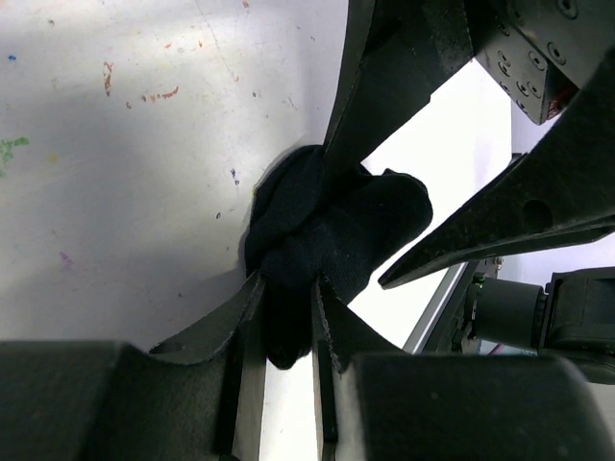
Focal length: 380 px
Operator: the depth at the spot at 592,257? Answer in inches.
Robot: 22.5
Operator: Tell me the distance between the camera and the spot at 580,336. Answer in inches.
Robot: 11.3
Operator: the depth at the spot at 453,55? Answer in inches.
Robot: 5.5
